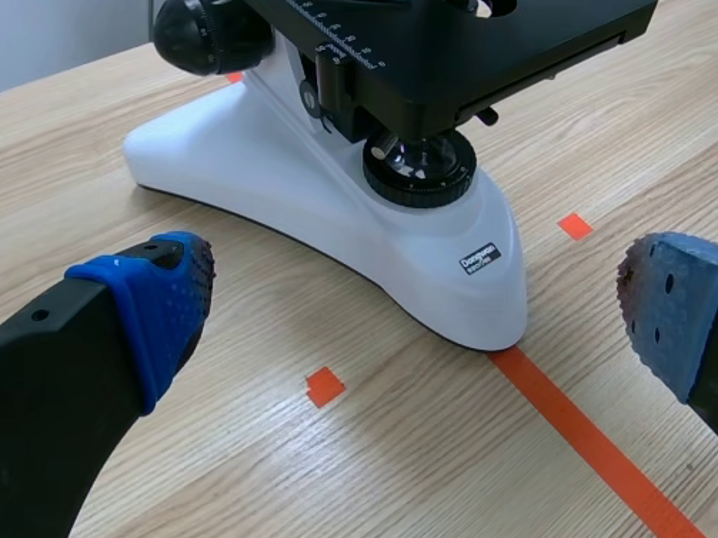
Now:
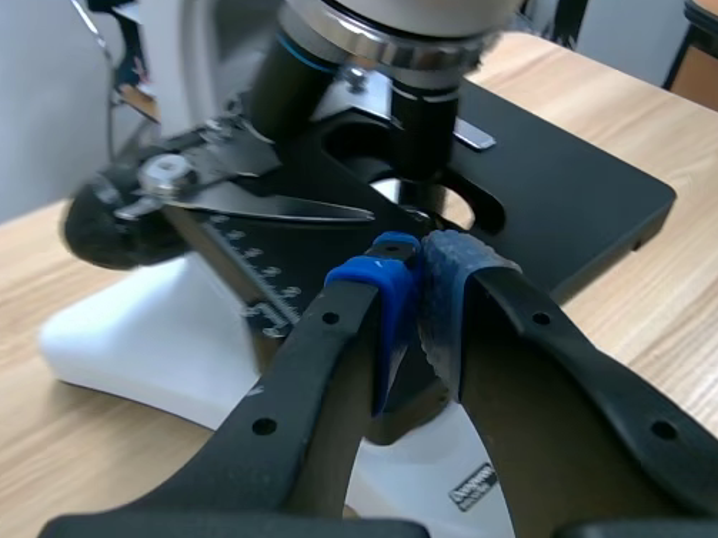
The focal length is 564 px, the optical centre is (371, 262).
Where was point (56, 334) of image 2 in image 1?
[139, 140]
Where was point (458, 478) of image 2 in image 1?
[468, 251]
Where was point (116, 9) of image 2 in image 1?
out of view
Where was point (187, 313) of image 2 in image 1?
[249, 124]
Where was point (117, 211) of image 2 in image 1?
[202, 15]
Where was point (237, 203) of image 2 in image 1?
out of view
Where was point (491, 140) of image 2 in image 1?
out of view
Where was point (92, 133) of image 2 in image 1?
[132, 19]
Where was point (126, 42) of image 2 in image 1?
out of view
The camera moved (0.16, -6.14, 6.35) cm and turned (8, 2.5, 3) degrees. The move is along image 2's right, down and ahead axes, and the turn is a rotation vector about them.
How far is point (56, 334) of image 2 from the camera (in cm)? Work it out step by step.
Match in image 1: (139, 140)
Lens distortion: small
Without the rotation = (139, 140) rotated by (-8, -2.5, -3) degrees = (110, 232)
Disparity in y = 232 - 334 = -102 px
Pixels from centre = 232 - 262 = -30 px
Depth = (focal length · move down - pixels from centre · move ahead) / disparity = (564 · (-6.14) - (-30) · 6.35) / (-102) = (-3462.96 - (-190.5)) / (-102) = -3272.46 / (-102) = 32.1 cm
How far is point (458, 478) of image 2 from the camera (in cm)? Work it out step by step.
Match in image 1: (468, 251)
Lens distortion: small
Without the rotation = (468, 251) rotated by (-8, -2.5, -3) degrees = (445, 325)
Disparity in y = 325 - 478 = -153 px
Pixels from centre = 325 - 262 = 63 px
Depth = (focal length · move down - pixels from centre · move ahead) / disparity = (564 · (-6.14) - 63 · 6.35) / (-153) = (-3462.96 - 400.05) / (-153) = -3863.01 / (-153) = 25.2 cm
